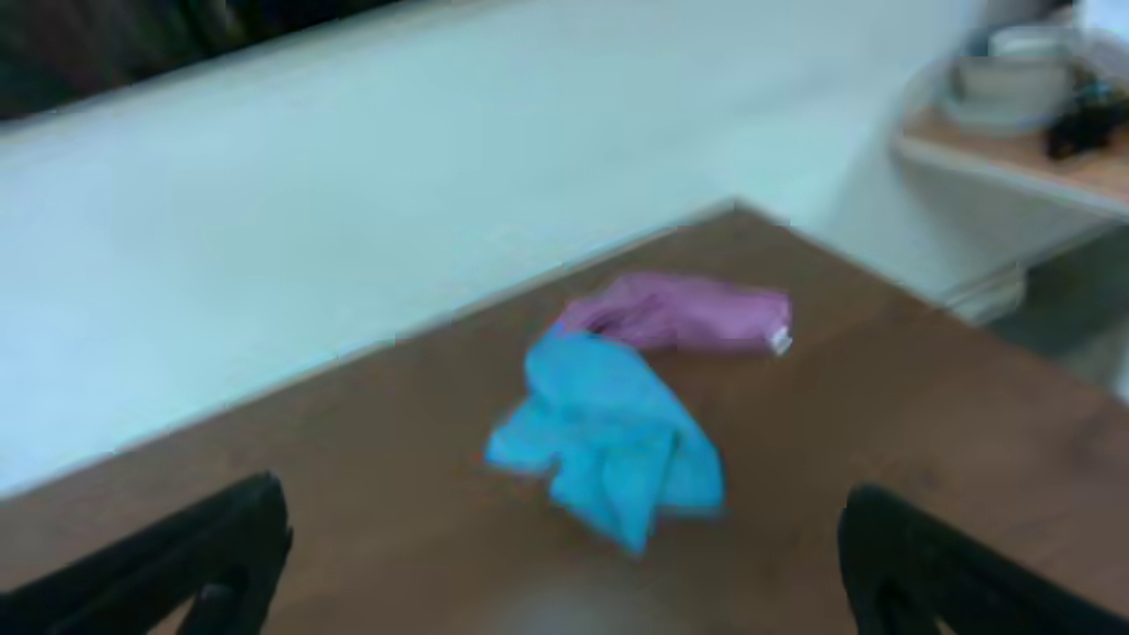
[request] In this image, is the crumpled purple cloth at x=680, y=311 narrower than 20 cm? Yes or no?
[reply] Yes.
[request] What is the length of the crumpled purple cloth at x=680, y=311 at its widest or tallest, whichever is longer?
[reply] 25.4 cm.
[request] Is the crumpled bright blue cloth at x=611, y=433 or is the crumpled purple cloth at x=680, y=311 the farther one from the camera?
[reply] The crumpled purple cloth.
